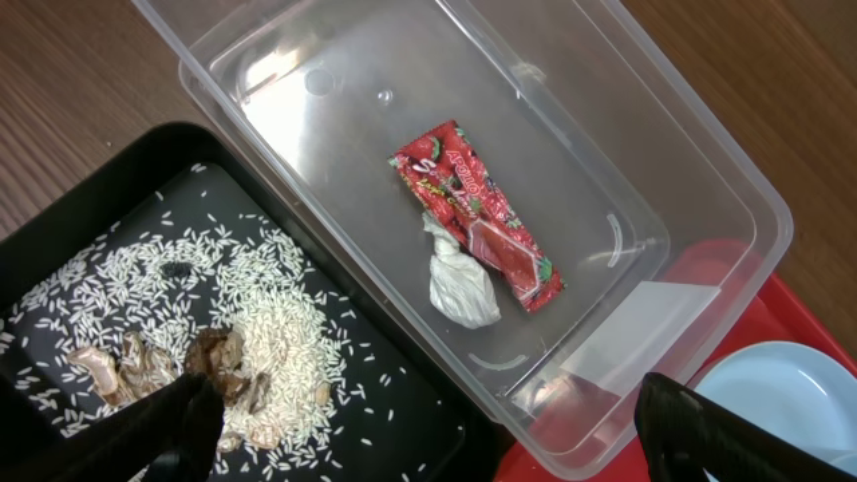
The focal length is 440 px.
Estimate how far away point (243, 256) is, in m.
0.269
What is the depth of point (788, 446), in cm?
6.2
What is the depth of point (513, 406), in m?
0.278
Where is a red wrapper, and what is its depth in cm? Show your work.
Location: (476, 214)
Edges: (419, 137), (544, 304)
Size in the image = √((544 - 419)² + (304 - 137)²) = 209 px
Physical size ≈ 13.6 cm
Depth = focal length × physical size / size in the image = 440 × 13.6 / 209 = 28.6 cm
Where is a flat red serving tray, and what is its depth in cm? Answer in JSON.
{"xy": [788, 316], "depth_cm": 32.6}
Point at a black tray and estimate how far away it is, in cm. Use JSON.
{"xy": [81, 255], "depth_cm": 25.3}
